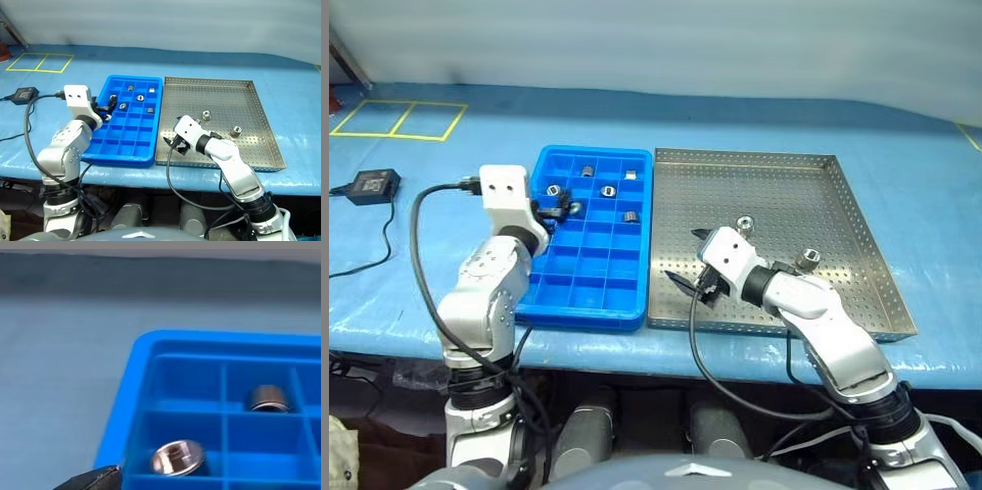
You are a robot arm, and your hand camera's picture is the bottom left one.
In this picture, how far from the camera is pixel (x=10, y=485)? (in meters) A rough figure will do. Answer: 0.25 meters
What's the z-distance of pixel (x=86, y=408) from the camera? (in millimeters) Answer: 313 millimeters
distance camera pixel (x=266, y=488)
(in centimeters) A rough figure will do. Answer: 20 centimeters
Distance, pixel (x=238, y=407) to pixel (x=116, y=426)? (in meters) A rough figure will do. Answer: 0.11 meters
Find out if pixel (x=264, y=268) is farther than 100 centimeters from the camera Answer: no
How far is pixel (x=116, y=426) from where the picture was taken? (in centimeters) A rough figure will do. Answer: 21 centimeters
